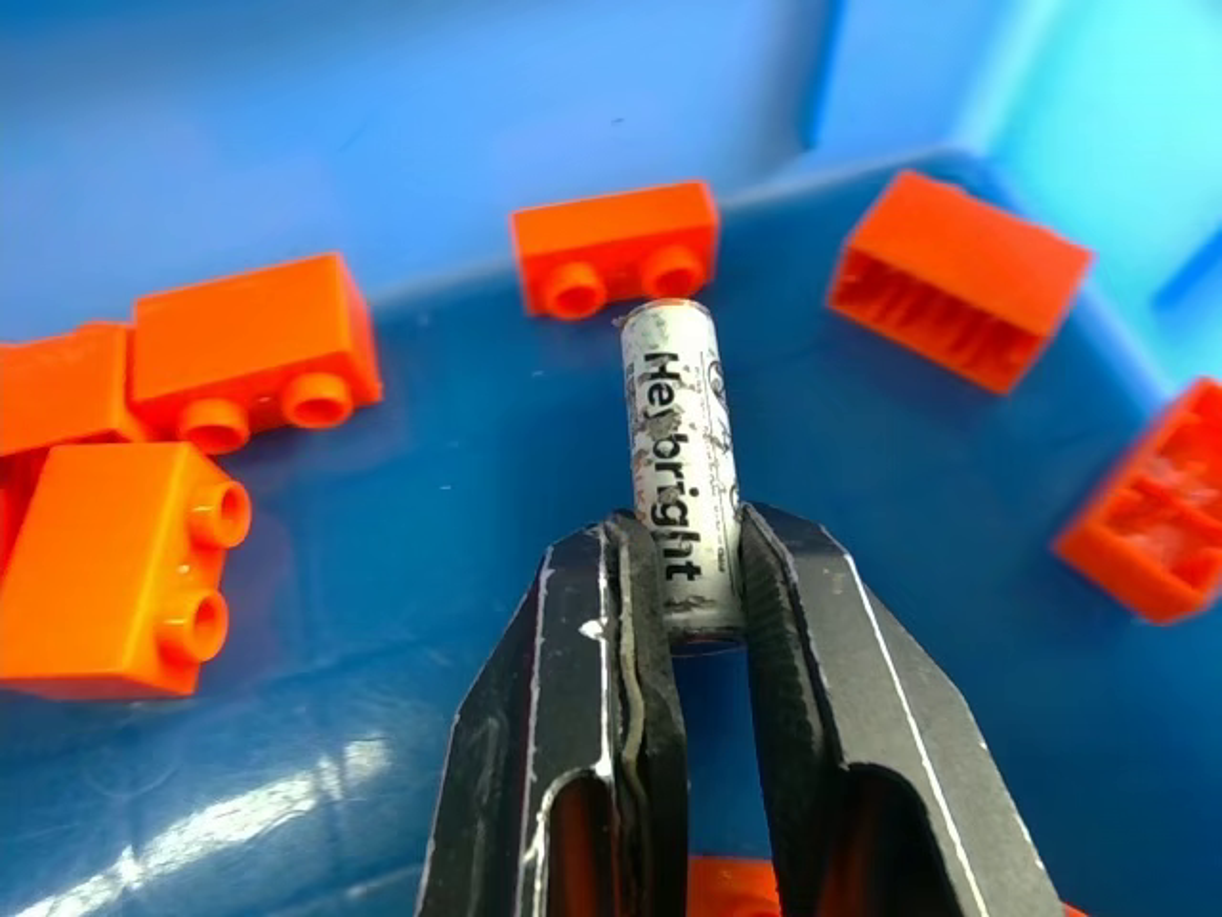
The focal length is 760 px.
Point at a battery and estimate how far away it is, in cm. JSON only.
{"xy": [680, 469], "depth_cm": 9.5}
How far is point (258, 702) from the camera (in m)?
0.098
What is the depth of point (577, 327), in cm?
12.4
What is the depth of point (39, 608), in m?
0.088
